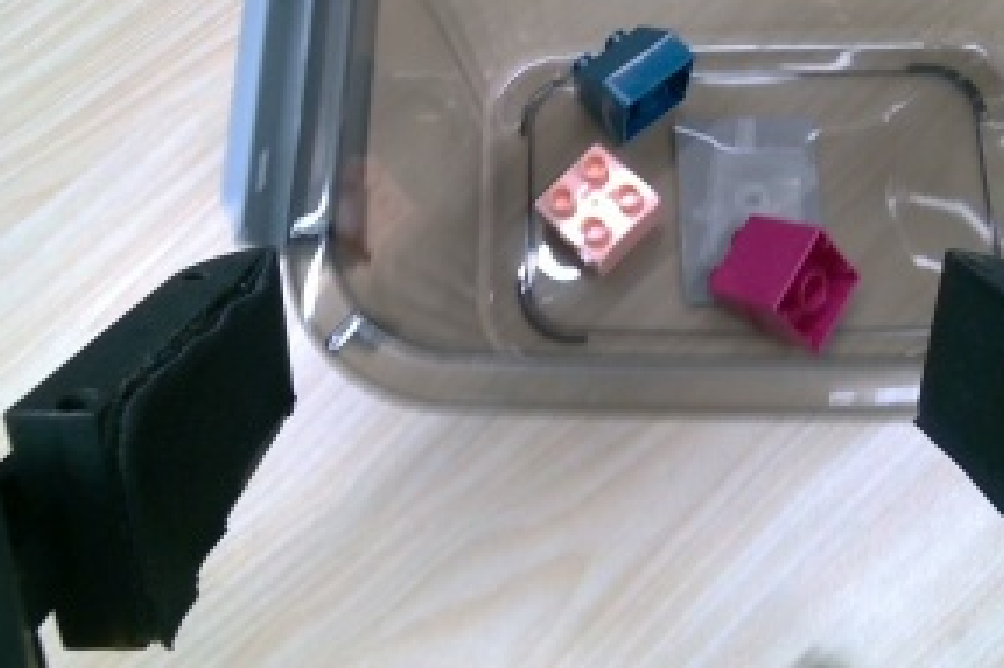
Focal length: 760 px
To reach the blue brick at 631,78, the magenta brick at 788,285 would have to move horizontally in the image, toward the left.
To reach the pink brick at 599,204, the magenta brick at 788,285 would have to move horizontally in the image, toward the left.
Vertical direction of the pink brick at 599,204 from the blue brick at 631,78 in the frame: down
For the magenta brick at 788,285 versus the blue brick at 631,78 in the camera frame, the vertical direction is down.
